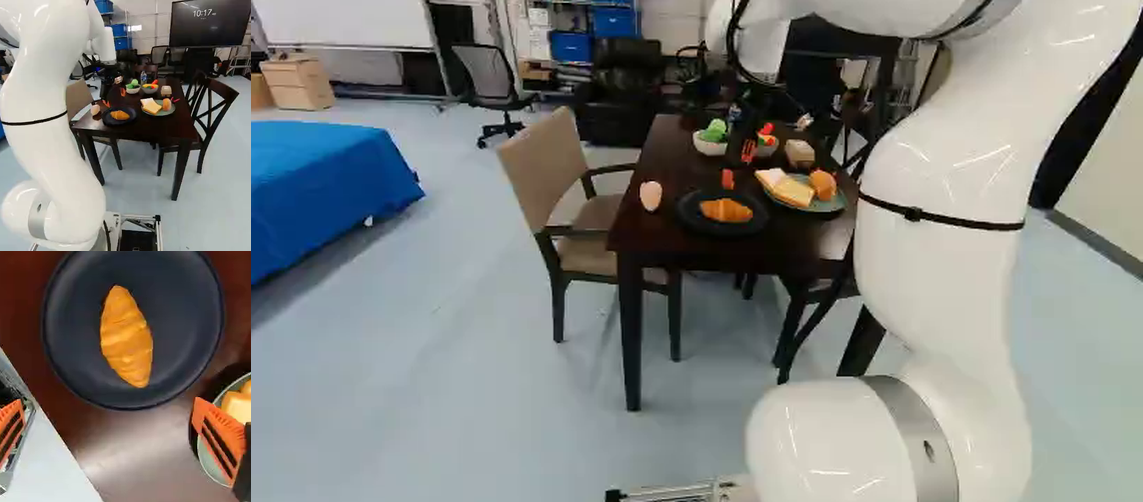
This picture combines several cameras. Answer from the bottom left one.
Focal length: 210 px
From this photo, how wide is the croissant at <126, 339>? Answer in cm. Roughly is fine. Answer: approximately 7 centimetres
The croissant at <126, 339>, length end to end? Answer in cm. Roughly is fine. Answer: approximately 12 centimetres
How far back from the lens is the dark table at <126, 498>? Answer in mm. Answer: approximately 410 millimetres
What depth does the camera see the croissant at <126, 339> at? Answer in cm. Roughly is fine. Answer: approximately 27 centimetres
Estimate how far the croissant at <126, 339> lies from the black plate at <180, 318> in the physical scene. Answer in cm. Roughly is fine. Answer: approximately 10 centimetres
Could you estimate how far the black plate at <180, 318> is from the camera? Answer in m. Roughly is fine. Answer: approximately 0.31 metres
